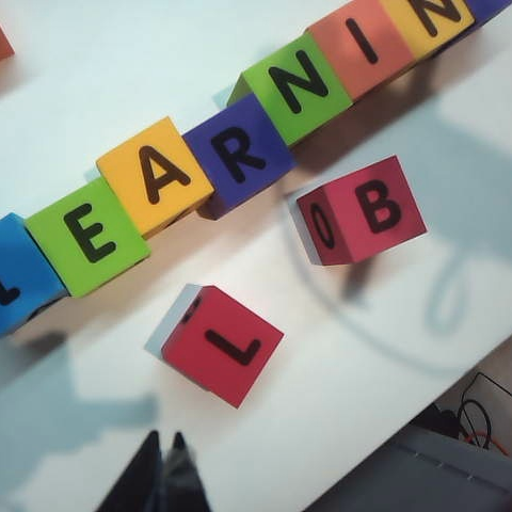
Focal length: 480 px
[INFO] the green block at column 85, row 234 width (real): 4.9 cm
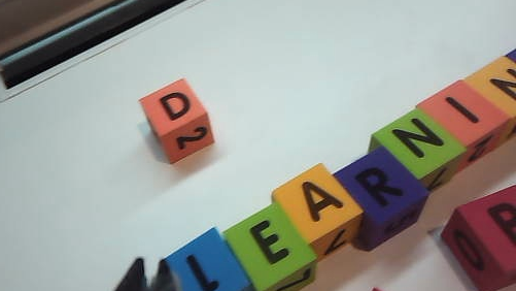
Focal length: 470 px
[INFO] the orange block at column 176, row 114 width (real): 5.0 cm
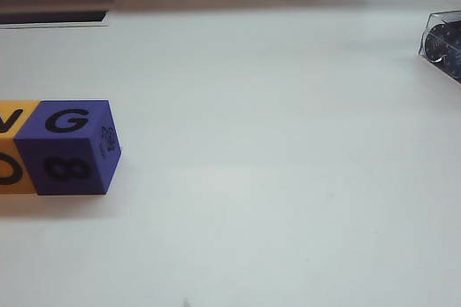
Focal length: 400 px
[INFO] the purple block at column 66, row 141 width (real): 7.3 cm
